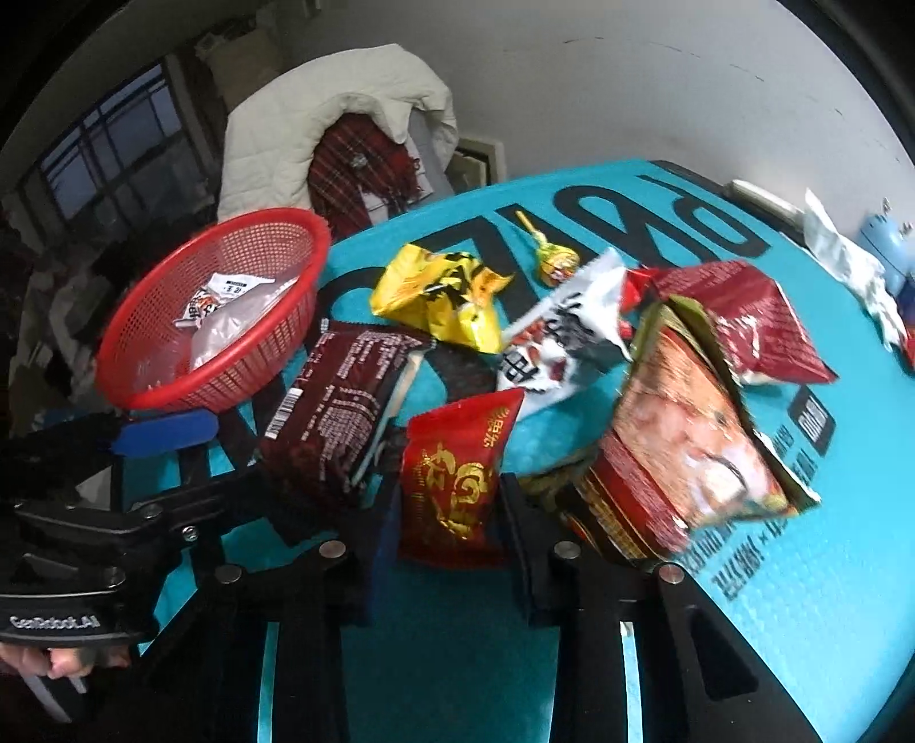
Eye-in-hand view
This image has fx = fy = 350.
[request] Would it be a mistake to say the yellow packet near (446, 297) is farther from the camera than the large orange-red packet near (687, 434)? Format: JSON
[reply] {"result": "no"}
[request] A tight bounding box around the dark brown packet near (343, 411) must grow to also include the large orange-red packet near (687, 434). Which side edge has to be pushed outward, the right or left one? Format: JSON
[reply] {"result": "right"}
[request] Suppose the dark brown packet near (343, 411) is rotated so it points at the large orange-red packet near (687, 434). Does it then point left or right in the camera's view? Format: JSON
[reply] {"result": "right"}
